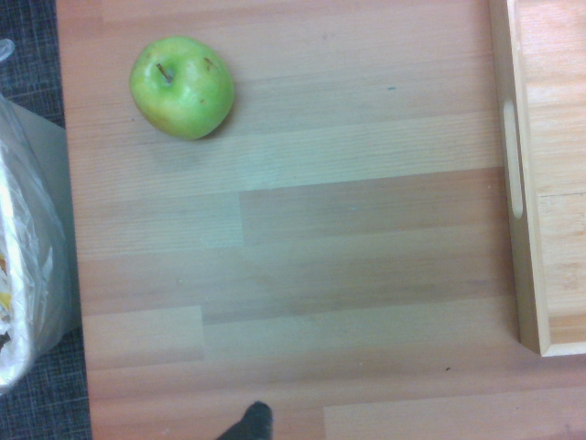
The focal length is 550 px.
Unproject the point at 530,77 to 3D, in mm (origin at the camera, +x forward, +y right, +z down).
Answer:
(409, 173, -100)

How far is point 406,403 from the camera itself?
16.03 inches

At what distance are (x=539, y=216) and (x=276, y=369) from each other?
0.724 feet

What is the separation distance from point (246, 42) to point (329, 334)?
227 millimetres

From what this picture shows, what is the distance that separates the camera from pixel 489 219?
41.2cm

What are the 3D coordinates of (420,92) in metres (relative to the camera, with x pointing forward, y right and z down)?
(0.419, 0.095, -0.092)

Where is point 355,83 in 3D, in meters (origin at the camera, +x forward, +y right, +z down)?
(0.420, 0.046, -0.099)

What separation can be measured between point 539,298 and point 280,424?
20.2cm

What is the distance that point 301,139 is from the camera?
0.418 meters

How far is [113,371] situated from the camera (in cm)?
41.4

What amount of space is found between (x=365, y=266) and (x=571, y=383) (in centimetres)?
16.9

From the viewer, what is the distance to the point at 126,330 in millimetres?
414

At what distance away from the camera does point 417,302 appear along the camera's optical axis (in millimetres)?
410

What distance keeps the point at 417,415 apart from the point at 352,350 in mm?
65

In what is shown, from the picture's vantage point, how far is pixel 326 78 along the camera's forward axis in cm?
42.1

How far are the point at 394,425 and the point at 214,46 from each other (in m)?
0.311

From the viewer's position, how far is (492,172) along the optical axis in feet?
1.359

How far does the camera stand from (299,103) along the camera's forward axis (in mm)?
419
